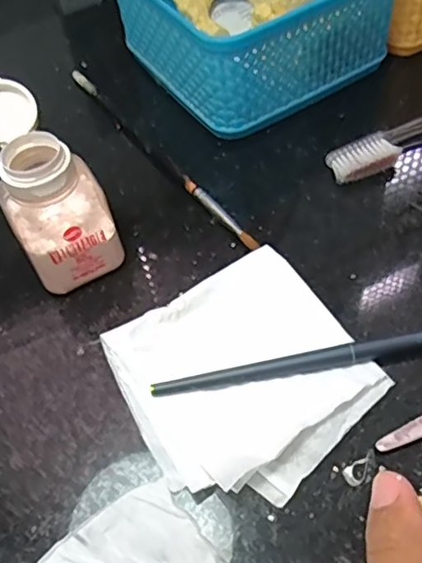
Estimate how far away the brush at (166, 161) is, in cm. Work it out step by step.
Opposite edges: (71, 73), (254, 249)
Real span across the line of sight ≈ 14.3 cm
Span in the image = √((254 - 71)² + (249 - 73)²) = 254 px
Focal length ≈ 580 px
Depth = focal length × real span / span in the image = 580 × 14.3 / 254 = 32.7 cm
